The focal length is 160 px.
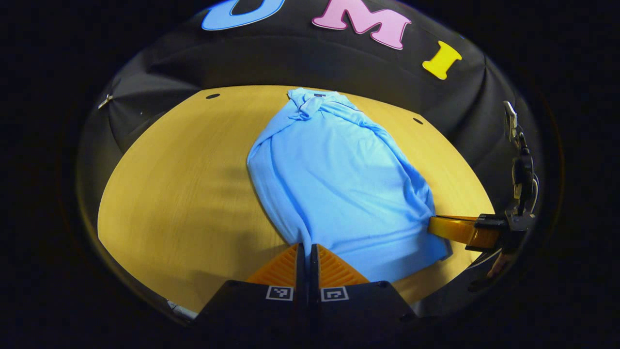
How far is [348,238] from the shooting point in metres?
0.15

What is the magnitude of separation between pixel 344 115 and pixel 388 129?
138mm

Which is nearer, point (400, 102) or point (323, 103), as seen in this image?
point (323, 103)

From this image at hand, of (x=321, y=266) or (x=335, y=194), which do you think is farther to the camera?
(x=335, y=194)

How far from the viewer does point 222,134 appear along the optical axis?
9.94 inches

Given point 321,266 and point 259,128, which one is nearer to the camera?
point 321,266

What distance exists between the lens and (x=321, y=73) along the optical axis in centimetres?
44.1

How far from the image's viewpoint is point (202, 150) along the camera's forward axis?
0.722 ft

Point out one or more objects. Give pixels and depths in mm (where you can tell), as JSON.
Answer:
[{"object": "light blue shirt", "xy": [334, 179], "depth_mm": 210}, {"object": "wooden table", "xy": [169, 194]}]

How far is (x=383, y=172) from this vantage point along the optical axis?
0.24m

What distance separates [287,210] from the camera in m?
0.17

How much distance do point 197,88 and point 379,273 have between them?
82.1 cm

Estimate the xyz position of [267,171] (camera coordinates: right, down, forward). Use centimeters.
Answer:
(-5.6, -0.8, 20.2)

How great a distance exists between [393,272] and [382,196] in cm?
11.9

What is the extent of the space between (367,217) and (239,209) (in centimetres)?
15.4

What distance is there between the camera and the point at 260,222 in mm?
158

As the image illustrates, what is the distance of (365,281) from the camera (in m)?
0.07

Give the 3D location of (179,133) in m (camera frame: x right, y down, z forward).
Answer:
(-0.290, -0.111, 0.244)
